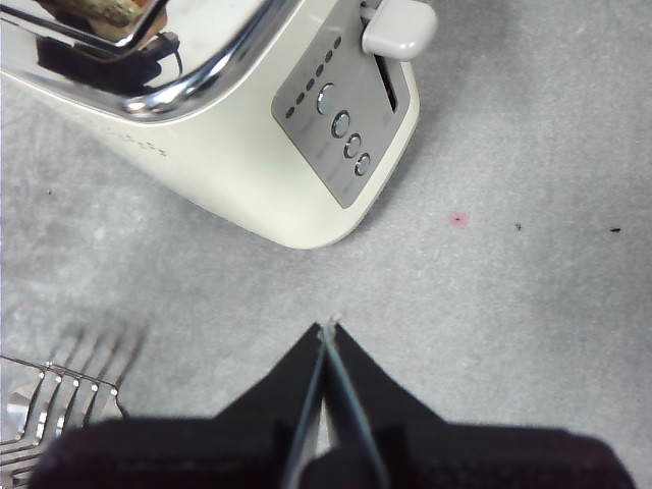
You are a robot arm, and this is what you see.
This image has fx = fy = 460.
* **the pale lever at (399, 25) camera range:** 197 millimetres
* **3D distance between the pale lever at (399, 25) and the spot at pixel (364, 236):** 154 millimetres
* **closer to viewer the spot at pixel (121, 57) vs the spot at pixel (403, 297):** the spot at pixel (121, 57)
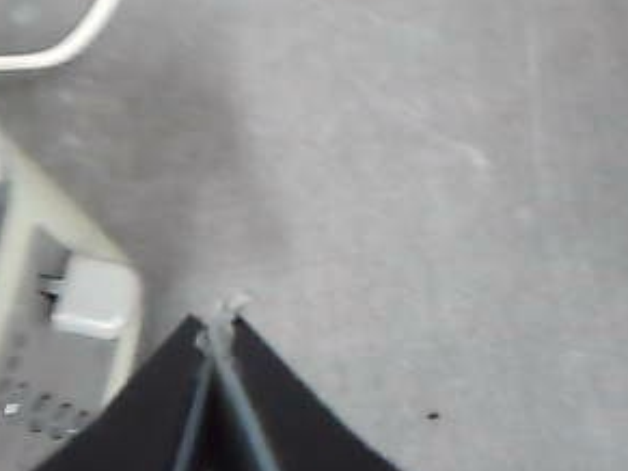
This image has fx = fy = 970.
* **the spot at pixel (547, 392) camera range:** 444 millimetres
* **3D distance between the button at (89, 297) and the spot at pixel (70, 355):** 47 millimetres
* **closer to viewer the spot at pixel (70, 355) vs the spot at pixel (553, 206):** the spot at pixel (70, 355)
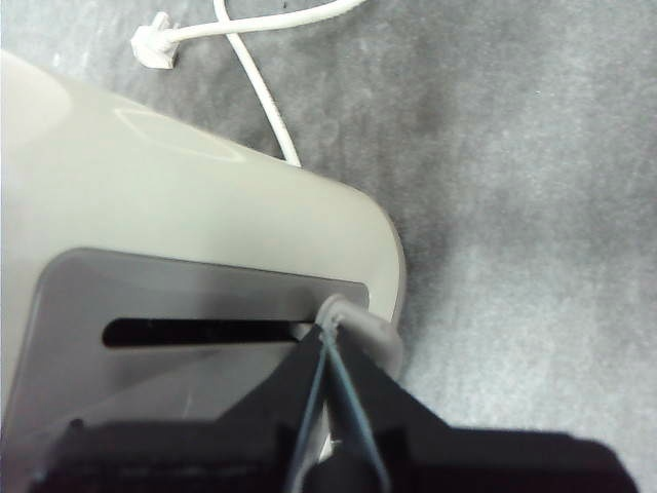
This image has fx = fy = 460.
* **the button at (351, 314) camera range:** 144 millimetres
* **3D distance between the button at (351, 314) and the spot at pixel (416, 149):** 107 millimetres
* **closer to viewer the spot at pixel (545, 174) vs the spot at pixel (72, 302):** the spot at pixel (72, 302)
